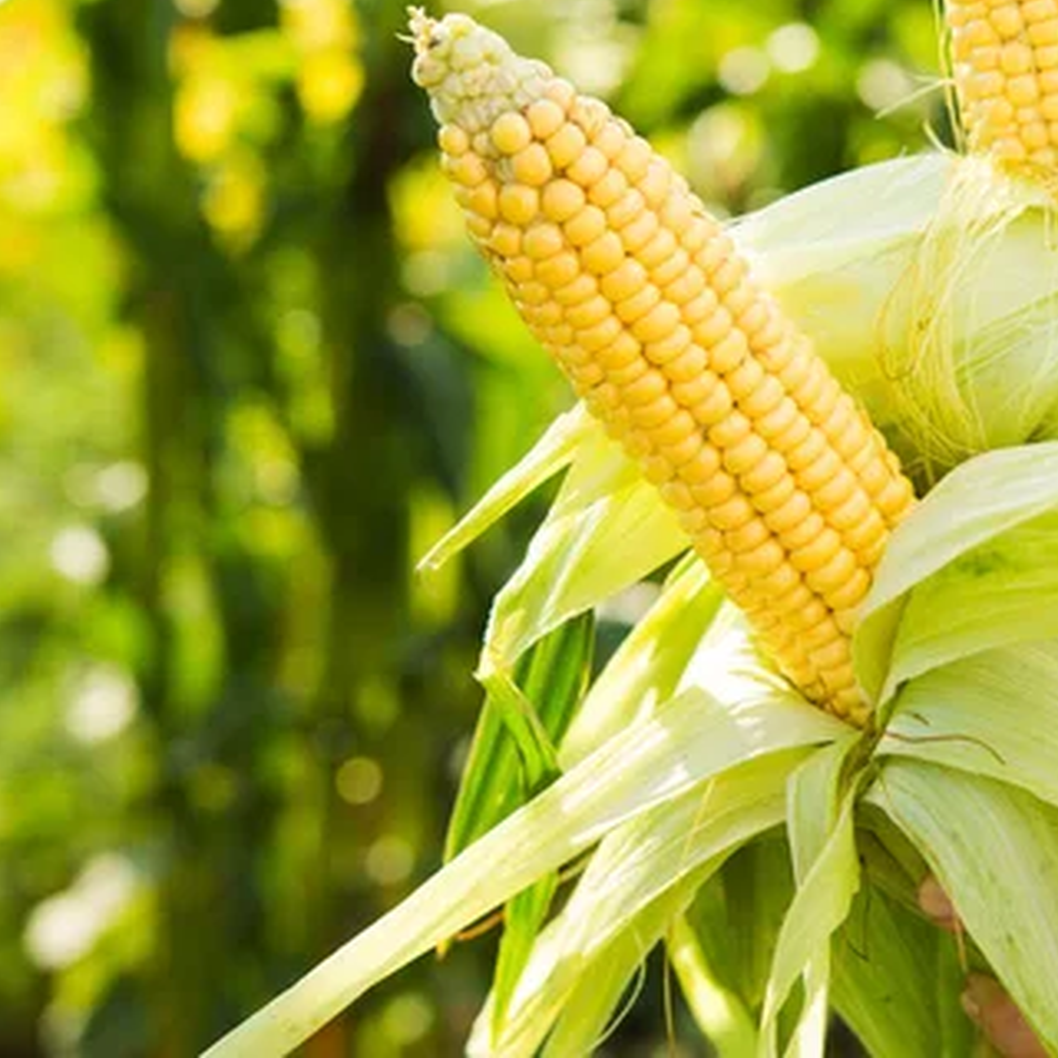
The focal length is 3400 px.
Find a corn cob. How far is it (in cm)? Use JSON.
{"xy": [669, 348], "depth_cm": 72.8}
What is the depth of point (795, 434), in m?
0.748
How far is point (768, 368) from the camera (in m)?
0.748
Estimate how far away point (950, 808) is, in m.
0.765
